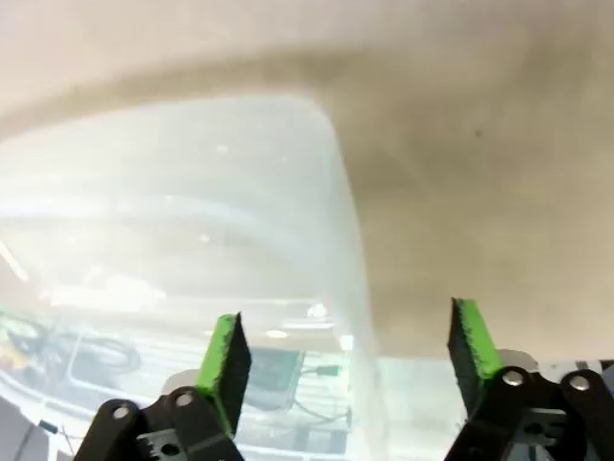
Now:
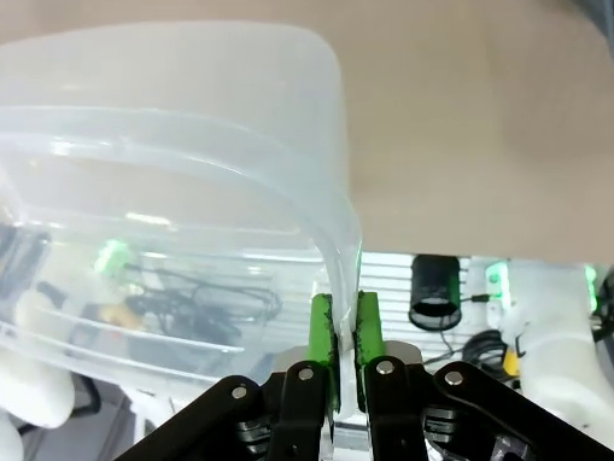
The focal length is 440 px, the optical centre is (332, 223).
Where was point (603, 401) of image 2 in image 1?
out of view
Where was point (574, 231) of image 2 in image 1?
[369, 320]
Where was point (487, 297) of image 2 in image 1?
[338, 370]
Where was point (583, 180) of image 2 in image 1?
[344, 245]
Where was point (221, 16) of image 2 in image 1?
out of view
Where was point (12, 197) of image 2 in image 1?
out of view
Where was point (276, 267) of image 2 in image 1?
out of view
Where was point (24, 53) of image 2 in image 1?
out of view
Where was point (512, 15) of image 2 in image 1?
out of view
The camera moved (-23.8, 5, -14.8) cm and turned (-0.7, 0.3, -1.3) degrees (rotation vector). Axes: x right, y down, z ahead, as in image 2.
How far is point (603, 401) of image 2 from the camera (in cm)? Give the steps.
Match in image 1: out of view, so can't triangulate
Depth by eye ≈ 40.7 cm
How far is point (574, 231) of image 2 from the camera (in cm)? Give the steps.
Match in image 1: (369, 320)
Lens distortion: too large to triangulate
Depth by eye ≈ 42.0 cm
